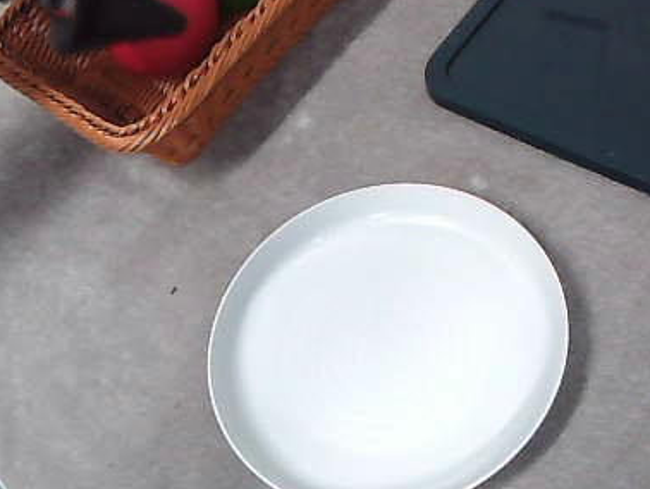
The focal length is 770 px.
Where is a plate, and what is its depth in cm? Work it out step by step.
Pixel: (391, 334)
Edge pixels: (208, 350), (566, 350)
Span in pixels = 566 − 208 = 358 px
Actual span ≈ 18.4 cm
Distance from the camera = focal length × actual span / span in pixels = 770 × 18.4 / 358 = 39.6 cm
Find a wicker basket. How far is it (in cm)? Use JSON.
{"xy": [164, 117], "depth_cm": 44.5}
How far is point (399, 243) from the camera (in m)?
0.43
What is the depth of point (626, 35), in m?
0.43
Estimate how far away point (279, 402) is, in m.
0.41
